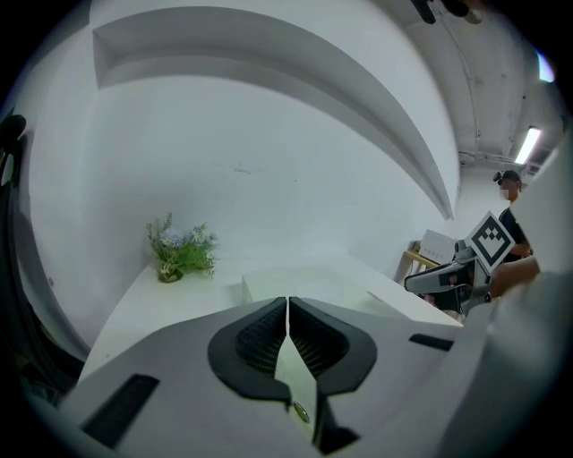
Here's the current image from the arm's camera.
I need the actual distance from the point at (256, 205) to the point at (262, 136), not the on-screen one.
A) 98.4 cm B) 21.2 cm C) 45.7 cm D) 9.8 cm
B) 21.2 cm

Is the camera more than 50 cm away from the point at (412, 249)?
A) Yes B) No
A) Yes

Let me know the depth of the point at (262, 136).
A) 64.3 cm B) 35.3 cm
B) 35.3 cm

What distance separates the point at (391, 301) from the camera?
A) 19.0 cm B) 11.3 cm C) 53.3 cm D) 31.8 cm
D) 31.8 cm

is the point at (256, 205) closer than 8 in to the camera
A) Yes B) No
B) No

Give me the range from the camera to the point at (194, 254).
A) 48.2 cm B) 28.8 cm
B) 28.8 cm

